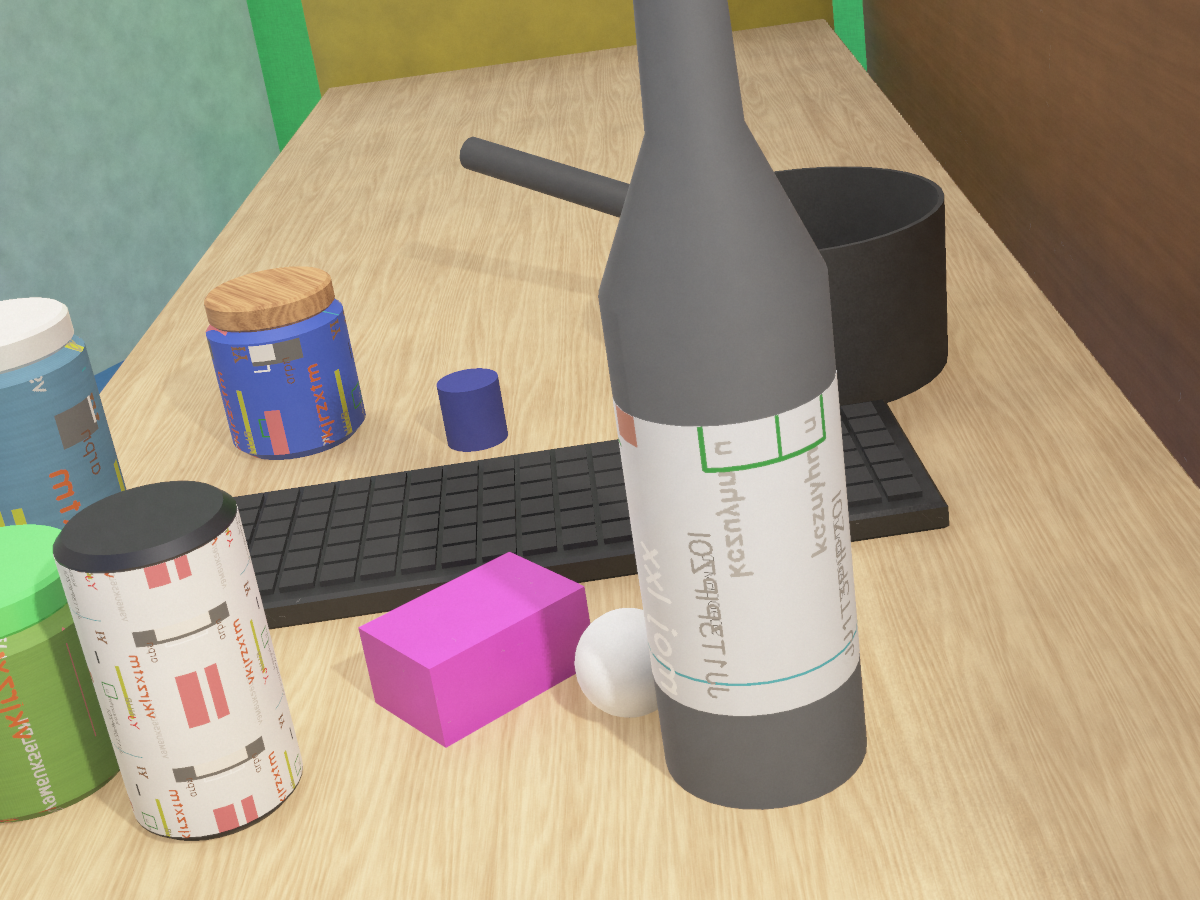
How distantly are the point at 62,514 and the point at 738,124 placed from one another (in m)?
0.407

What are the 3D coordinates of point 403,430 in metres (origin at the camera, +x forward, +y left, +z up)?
(0.942, 0.115, 0.011)

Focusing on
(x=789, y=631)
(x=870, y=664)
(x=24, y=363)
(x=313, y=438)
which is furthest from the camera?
(x=313, y=438)

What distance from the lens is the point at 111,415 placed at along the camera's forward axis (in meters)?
1.033

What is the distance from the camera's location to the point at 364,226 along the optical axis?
137.2cm

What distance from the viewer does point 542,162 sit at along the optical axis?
101.7 centimetres

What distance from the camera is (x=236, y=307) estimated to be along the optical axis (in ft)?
2.917

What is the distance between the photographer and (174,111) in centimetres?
412.6

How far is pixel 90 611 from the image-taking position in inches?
22.08

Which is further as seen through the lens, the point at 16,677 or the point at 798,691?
the point at 16,677

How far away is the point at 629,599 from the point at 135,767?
0.232 m

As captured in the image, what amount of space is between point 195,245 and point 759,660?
12.811 ft

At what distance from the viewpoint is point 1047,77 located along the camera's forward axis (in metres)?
1.126

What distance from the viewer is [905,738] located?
598 millimetres

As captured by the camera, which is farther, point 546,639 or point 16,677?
point 546,639

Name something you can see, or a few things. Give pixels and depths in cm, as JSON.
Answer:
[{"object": "ball", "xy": [617, 664], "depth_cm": 61.2}, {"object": "block", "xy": [475, 647], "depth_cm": 63.2}]

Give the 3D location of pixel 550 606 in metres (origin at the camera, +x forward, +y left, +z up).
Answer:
(0.653, 0.020, -0.064)

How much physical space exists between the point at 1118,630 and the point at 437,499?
13.21 inches
